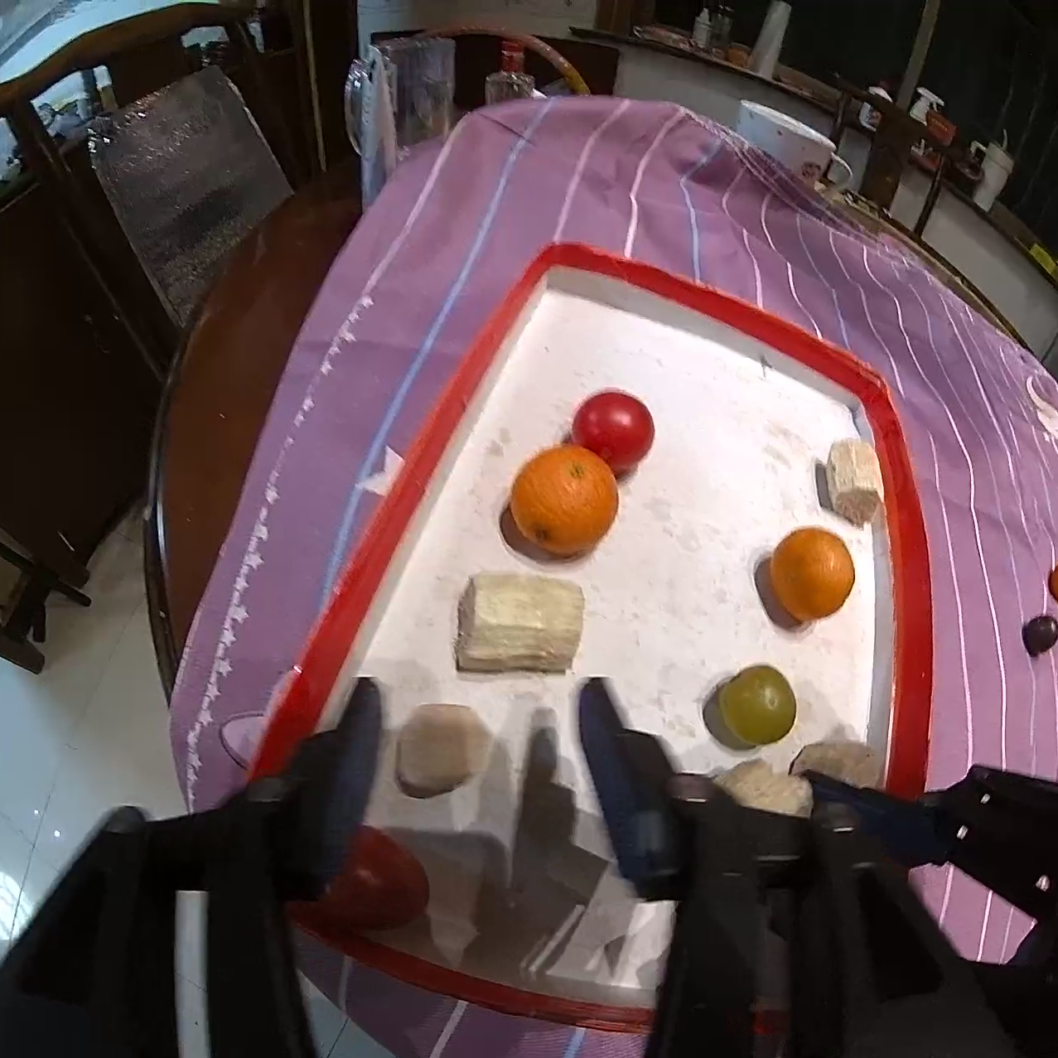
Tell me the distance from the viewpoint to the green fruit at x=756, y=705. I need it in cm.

13.2cm

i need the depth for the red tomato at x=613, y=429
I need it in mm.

171mm

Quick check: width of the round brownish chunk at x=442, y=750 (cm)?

2.8cm

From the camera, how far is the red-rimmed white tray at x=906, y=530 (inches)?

6.6in

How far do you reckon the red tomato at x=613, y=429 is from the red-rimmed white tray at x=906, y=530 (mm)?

146mm

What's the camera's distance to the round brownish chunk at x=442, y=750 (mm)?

140mm

